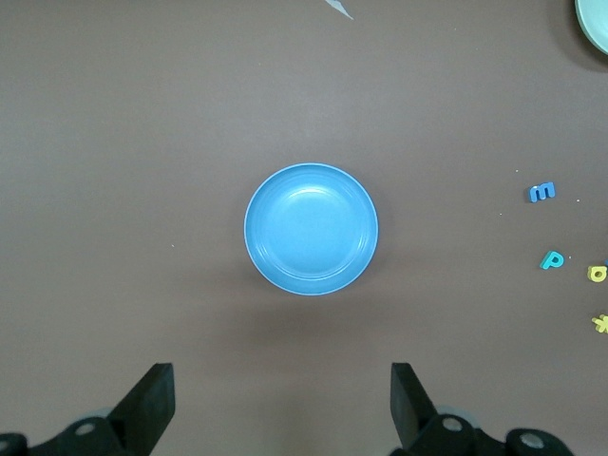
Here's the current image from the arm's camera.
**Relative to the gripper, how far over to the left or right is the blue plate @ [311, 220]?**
right 16 millimetres

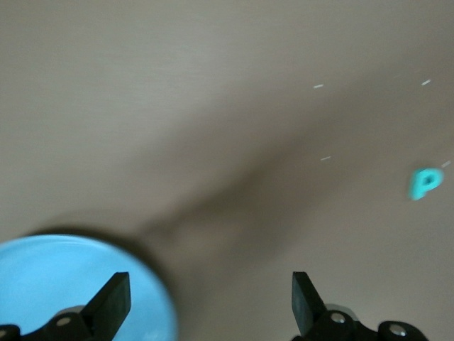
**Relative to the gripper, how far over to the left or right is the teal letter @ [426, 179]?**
right 216 millimetres

